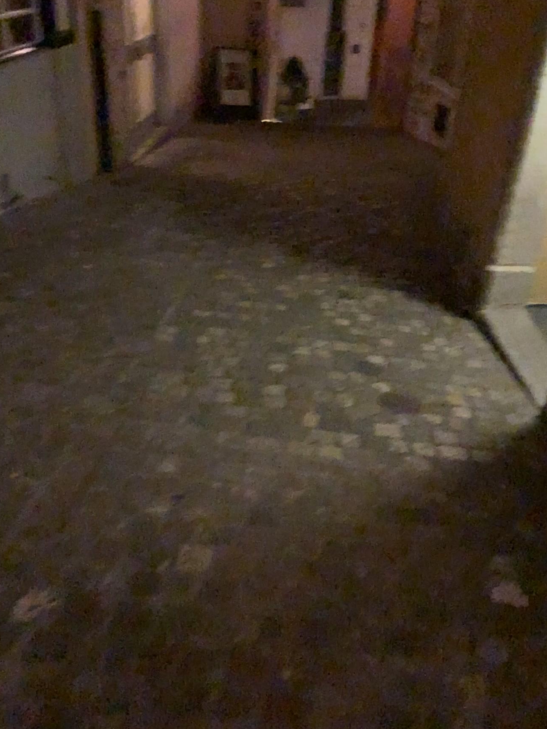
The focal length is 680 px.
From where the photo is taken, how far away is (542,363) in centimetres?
302

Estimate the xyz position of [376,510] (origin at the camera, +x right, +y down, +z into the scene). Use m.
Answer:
(0.31, 0.44, 2.04)

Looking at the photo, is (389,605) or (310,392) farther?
(310,392)

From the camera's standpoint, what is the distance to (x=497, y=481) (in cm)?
226

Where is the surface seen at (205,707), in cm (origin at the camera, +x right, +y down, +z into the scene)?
(-14, 70, 139)

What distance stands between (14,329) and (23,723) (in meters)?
1.94

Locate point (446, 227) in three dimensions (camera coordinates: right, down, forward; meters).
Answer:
(1.05, -0.83, 4.08)

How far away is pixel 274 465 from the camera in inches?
87.0

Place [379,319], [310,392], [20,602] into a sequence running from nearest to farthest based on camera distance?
1. [20,602]
2. [310,392]
3. [379,319]

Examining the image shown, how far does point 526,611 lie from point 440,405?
1.14m

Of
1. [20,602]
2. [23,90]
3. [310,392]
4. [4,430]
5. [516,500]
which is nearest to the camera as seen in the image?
[20,602]

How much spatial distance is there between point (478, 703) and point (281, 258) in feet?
10.6

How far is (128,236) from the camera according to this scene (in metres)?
4.46

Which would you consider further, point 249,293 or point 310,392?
point 249,293

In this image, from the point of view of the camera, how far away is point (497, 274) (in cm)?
339

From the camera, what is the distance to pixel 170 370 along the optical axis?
276 cm

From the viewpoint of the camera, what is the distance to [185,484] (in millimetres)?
2075

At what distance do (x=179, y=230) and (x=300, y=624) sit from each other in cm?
360

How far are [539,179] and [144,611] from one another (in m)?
2.70

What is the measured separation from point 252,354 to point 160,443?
833mm

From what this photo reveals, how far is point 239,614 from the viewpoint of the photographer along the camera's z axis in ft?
5.26

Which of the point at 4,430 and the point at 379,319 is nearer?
the point at 4,430

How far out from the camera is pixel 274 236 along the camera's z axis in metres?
4.77
